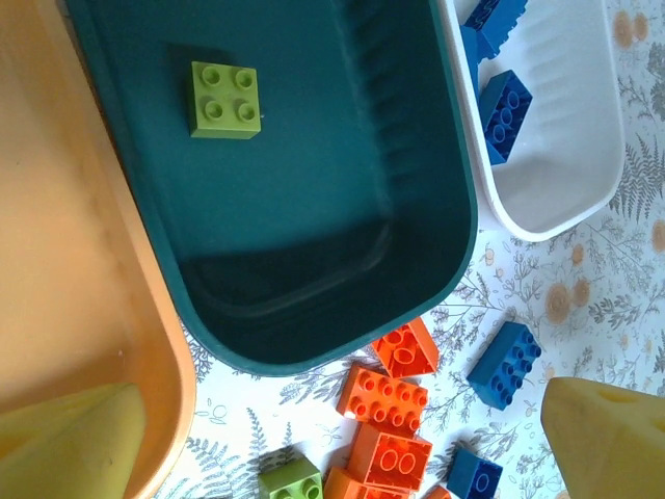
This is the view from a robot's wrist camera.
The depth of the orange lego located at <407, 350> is 0.259 meters.
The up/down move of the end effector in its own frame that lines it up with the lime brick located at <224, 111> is 0.047 meters up.
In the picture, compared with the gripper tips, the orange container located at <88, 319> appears higher.
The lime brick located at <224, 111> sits 0.153 meters from the gripper's fingertips.
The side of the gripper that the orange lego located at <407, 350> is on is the right.
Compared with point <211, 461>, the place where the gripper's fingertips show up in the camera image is higher.
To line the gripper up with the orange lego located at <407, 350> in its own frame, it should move 0.044 meters right and 0.099 meters down.
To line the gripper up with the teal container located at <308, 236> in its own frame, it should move 0.019 meters left and 0.026 meters down.
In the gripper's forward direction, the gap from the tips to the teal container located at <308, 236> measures 0.151 meters.
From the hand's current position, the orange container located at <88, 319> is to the left.
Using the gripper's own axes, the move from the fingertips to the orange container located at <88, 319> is 0.116 meters left, 0.038 meters down and 0.083 meters forward.
